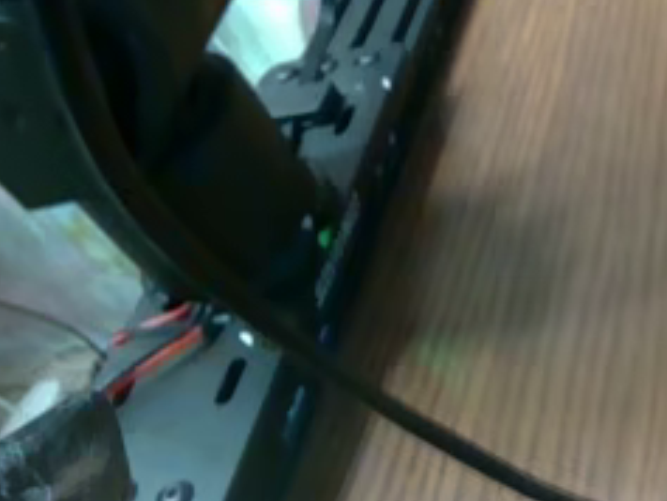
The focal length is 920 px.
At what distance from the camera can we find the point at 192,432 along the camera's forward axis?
0.272m

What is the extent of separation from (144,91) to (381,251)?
0.393 ft

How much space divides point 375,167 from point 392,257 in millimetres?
33

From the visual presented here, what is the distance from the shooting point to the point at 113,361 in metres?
0.303

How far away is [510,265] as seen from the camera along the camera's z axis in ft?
0.965

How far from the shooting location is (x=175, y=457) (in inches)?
10.59

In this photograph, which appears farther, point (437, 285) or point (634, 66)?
point (634, 66)

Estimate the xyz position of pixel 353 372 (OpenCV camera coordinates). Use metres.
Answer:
(0.008, 0.038, 0.296)

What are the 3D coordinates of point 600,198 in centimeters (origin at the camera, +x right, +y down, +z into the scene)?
(8.9, -1.7, 29.4)

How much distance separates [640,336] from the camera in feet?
0.830

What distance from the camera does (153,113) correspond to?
242 mm

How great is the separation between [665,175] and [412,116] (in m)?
0.113

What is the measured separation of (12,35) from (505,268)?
161 mm

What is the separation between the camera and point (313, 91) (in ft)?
1.148

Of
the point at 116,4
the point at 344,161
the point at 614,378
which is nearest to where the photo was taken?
the point at 116,4

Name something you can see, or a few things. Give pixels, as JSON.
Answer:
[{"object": "cable", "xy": [553, 496]}]

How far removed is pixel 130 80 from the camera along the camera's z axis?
23.5cm
